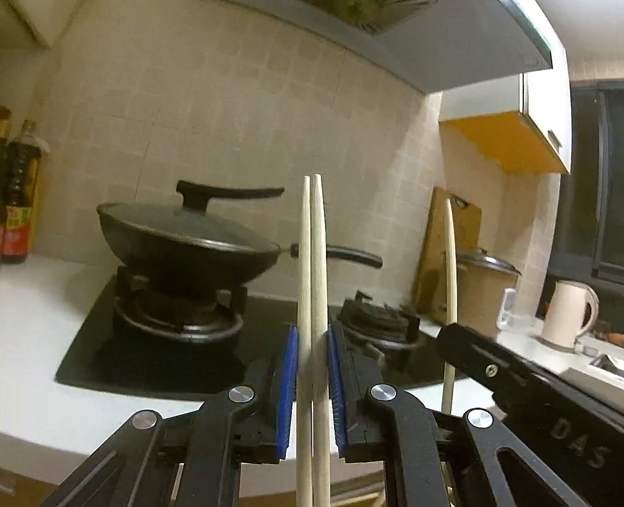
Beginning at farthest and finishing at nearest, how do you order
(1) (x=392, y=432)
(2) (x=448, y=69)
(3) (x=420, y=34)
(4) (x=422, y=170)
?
1. (4) (x=422, y=170)
2. (2) (x=448, y=69)
3. (3) (x=420, y=34)
4. (1) (x=392, y=432)

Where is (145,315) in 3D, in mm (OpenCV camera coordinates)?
(-246, 91, 410)

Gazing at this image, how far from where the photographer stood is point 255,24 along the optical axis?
0.689m

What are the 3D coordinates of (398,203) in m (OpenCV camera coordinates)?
(0.282, -0.164, 0.991)

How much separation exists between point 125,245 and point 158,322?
4.76 inches

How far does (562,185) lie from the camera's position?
1.283 meters

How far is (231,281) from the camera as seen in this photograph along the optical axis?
0.442 metres

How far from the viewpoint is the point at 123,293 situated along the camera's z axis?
1.444ft

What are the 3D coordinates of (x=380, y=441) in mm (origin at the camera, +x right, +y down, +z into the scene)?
(16, 45, 64)

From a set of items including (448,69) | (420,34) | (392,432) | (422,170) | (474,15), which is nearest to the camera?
(392,432)

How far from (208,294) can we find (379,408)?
1.494 feet

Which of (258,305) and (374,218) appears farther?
(374,218)

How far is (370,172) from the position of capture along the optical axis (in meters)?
0.925

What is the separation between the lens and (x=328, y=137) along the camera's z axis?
844mm

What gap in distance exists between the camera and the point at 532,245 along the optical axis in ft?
3.714

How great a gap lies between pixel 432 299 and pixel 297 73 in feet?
2.782

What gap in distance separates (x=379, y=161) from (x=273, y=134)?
34.8 cm

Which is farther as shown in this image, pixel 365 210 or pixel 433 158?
pixel 433 158

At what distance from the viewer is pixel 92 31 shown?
0.496 m

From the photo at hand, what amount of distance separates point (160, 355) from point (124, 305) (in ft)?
0.481

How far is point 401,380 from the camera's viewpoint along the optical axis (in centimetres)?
43.2

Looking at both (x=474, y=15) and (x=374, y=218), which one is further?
(x=374, y=218)

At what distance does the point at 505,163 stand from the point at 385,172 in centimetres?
68.1
